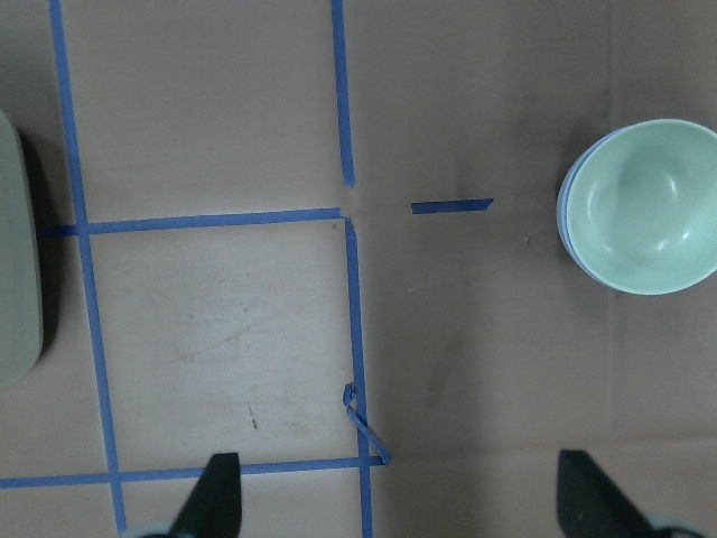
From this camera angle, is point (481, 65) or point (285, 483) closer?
point (481, 65)

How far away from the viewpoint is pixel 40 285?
47.0 centimetres

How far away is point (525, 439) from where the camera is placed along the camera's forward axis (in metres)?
0.501

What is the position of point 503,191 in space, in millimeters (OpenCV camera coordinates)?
(127, -70, 468)

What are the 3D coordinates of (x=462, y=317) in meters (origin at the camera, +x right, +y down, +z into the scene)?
(0.092, 0.046, 0.483)

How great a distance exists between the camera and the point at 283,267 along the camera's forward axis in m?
0.473

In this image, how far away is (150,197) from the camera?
462mm

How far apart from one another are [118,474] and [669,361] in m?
0.540

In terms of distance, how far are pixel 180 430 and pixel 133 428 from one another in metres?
0.045

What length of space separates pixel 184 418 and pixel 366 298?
0.208 meters

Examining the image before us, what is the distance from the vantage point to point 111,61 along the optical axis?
0.446 meters

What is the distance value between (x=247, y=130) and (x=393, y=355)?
244 mm

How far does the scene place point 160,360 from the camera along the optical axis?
1.583 ft

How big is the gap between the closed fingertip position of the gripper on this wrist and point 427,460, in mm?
368

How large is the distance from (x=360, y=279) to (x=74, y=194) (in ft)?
0.872

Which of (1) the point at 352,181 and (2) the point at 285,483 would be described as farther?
(2) the point at 285,483

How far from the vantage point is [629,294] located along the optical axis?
485mm

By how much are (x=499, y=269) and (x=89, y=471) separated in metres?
0.435

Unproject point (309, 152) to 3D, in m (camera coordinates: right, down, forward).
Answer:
(-0.048, -0.102, 0.460)

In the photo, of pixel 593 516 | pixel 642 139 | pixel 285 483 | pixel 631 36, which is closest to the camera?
pixel 593 516

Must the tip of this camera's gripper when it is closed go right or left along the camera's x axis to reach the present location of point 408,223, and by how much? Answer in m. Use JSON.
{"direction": "right", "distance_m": 0.029}

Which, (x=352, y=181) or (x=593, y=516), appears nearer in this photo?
(x=593, y=516)

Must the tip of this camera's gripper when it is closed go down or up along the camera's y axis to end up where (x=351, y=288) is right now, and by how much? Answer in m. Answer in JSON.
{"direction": "up", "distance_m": 0.040}

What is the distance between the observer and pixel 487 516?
512mm

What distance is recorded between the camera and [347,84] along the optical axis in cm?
45.2

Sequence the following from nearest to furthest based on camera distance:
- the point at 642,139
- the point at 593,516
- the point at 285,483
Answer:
the point at 593,516 < the point at 642,139 < the point at 285,483

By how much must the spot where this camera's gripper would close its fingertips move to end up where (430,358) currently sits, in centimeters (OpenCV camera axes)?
(5.2, 2.6, 32.8)
